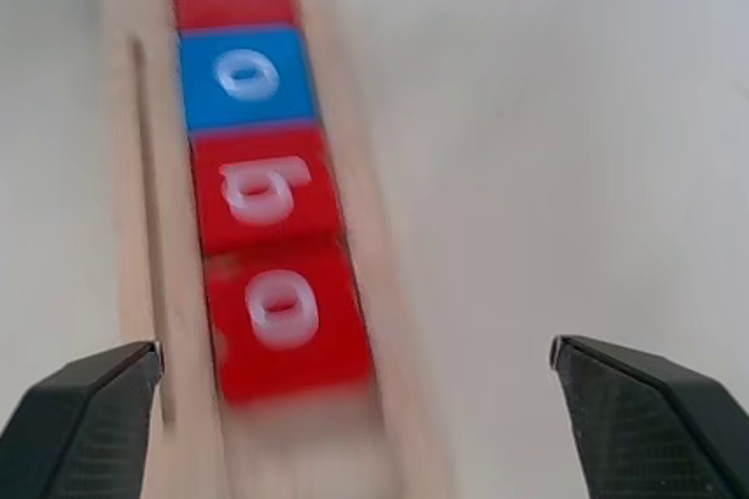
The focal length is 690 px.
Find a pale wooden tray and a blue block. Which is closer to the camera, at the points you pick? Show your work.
Pale wooden tray: pixel (322, 491), depth ≈ 14.1 cm
Blue block: pixel (244, 77), depth ≈ 17.8 cm
Depths: 14.1 < 17.8
Answer: pale wooden tray
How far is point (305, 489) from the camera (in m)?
0.14
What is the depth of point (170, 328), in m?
0.15
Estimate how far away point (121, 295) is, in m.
0.16
